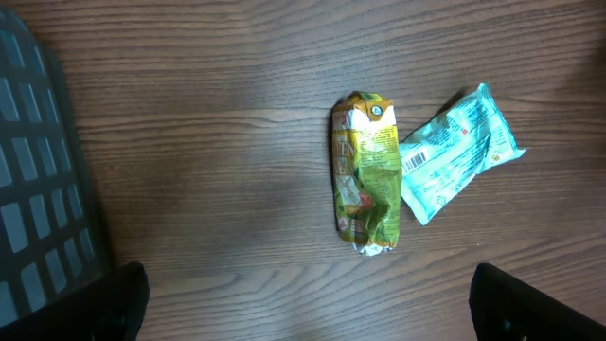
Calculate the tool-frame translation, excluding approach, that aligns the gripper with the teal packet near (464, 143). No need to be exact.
Right: 154 millimetres; down: 33 millimetres
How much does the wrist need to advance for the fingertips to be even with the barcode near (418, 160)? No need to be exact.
198 millimetres
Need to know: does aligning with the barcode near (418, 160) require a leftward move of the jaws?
No
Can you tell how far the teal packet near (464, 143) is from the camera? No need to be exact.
295 millimetres
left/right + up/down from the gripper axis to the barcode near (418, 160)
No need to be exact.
Right: 109 millimetres; down: 48 millimetres
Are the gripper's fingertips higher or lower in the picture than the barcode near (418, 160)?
Lower
